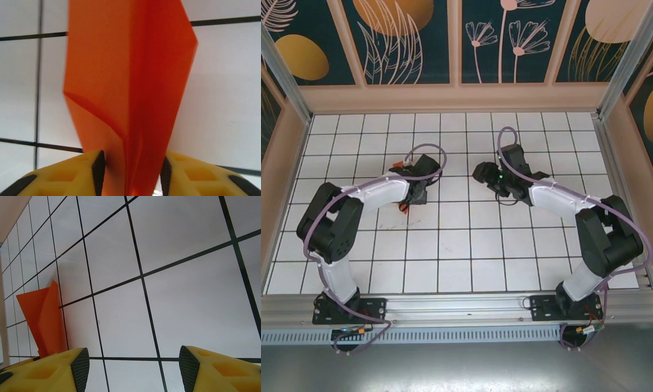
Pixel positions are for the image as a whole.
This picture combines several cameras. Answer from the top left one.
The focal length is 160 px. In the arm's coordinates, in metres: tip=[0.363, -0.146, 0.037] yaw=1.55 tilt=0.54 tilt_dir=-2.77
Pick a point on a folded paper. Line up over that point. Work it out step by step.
Folded paper: pixel (134, 81)
Where the gripper would land: (137, 149)
Offset right in the picture ~ -0.003 m
Offset up in the picture ~ 0.048 m
Picture right, in the arm's axes = (cos(yaw), sin(yaw)) = (cos(1.55), sin(1.55)) = (0.021, 1.000)
Picture up, in the arm's axes = (-sin(yaw), cos(yaw)) = (-1.000, 0.021)
Move = offset right * picture right + offset up * picture up = -0.003 * (0.021, 1.000) + 0.048 * (-1.000, 0.021) = (-0.048, -0.002) m
Target = tip + move = (0.363, -0.146) + (-0.048, -0.002) = (0.315, -0.148) m
Length of the move = sqrt((-0.048)**2 + (-0.002)**2) = 0.048 m
Already lined up (within 0.02 m)? 0.048 >= 0.02, so no
